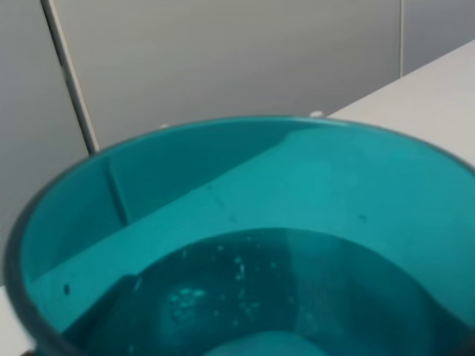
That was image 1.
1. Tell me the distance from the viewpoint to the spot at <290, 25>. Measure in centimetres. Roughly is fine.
About 42 cm
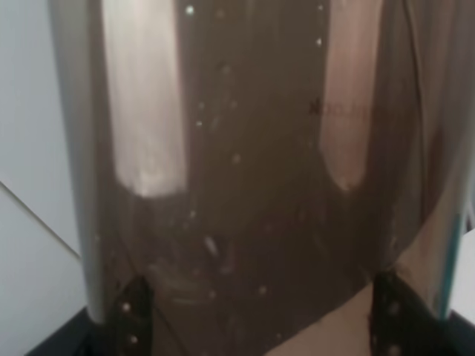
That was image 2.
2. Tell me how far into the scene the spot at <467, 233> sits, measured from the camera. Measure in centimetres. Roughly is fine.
About 37 cm
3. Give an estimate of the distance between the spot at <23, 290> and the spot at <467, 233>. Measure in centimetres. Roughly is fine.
About 39 cm
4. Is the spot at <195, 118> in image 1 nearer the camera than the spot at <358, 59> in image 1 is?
Yep
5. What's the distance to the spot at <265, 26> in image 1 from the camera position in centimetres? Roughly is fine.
About 41 cm
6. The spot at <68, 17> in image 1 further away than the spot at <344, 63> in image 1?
Nope
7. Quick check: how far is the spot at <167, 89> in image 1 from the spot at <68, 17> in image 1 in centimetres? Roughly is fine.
About 10 cm
